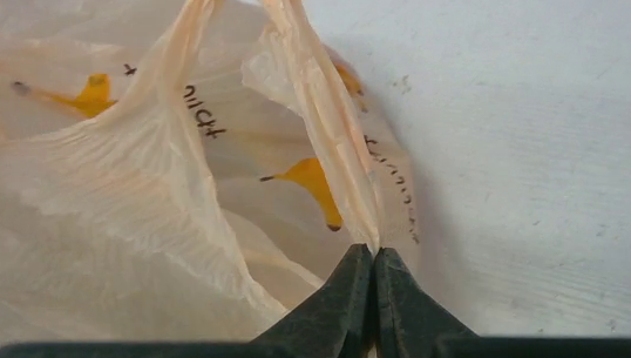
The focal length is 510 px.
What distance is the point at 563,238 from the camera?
0.283 meters

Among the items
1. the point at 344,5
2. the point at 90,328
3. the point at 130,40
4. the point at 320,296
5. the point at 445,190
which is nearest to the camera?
the point at 320,296

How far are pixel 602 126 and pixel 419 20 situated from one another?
0.549 ft

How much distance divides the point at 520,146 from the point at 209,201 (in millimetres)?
215

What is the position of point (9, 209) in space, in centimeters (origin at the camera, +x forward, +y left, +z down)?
(20.3, 11.2, 1.2)

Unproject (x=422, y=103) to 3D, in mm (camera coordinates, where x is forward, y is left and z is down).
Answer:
(368, -79, -55)

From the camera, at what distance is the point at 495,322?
0.940 feet

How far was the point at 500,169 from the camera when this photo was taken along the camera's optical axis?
319 millimetres

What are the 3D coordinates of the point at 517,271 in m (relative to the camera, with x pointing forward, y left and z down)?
(0.290, -0.121, 0.055)

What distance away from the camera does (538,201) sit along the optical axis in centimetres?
29.8

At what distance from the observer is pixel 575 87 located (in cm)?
31.2

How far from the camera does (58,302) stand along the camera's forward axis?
7.91 inches

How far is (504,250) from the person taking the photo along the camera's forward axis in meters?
0.299

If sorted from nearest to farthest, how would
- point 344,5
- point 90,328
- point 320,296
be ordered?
point 320,296 → point 90,328 → point 344,5

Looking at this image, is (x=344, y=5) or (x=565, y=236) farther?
(x=344, y=5)

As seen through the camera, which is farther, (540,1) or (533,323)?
(540,1)

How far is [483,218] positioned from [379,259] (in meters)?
0.206

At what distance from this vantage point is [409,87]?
0.379 m

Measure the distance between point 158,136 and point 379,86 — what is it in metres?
0.229

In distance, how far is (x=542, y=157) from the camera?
30.7cm

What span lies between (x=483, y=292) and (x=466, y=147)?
9.9 cm

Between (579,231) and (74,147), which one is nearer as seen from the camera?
(74,147)

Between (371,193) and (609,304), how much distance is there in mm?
198
